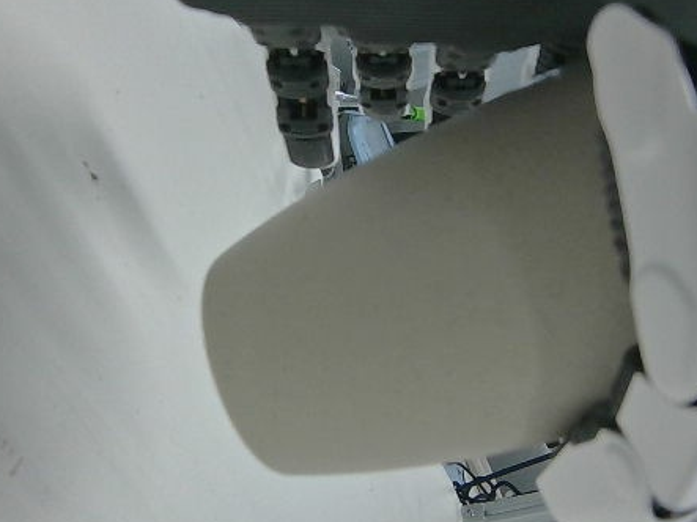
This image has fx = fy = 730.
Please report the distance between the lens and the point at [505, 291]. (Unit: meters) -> 0.109
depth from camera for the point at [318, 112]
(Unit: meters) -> 0.176
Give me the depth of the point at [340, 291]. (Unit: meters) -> 0.122
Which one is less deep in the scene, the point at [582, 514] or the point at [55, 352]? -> point at [582, 514]
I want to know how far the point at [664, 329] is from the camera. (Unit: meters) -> 0.081
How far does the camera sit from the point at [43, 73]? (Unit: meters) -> 0.273
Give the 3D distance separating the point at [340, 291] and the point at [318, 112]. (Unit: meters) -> 0.069
